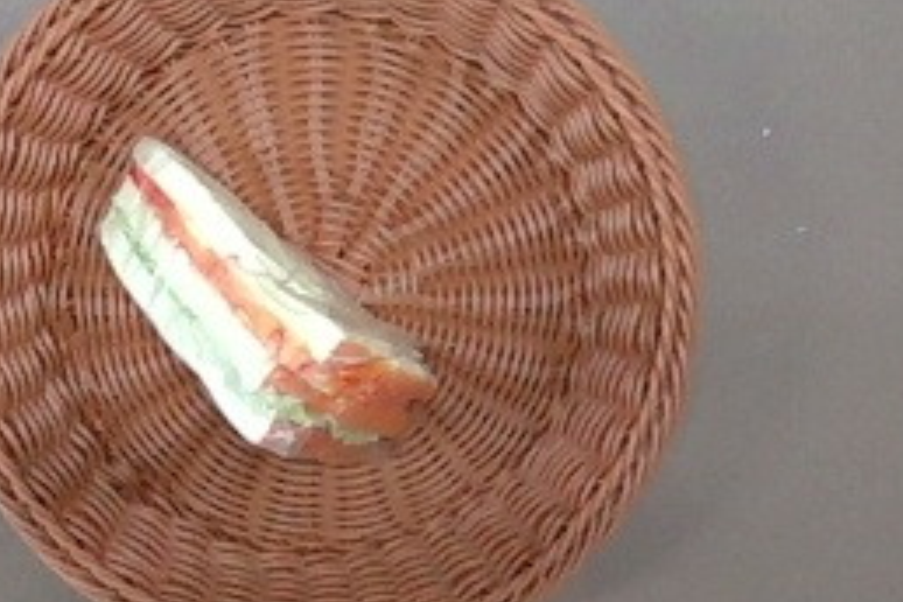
(1) Would the basket at (551, 407) fit inside a box that only just holds the sandwich?
Solution: No.
(2) Sweeping your eyes across from the right edge, would the sandwich be seen before or after the midpoint?
Solution: After.
(3) After setting the jaws for the basket at (551, 407) and then reaching for the sandwich, is the jaw gap too wide or too narrow?
Solution: Too wide.
(4) Using clock directions with 12 straight ahead, is the sandwich nearer 3 o'clock or 9 o'clock for someone behind the camera facing the same way?
Solution: 9 o'clock.
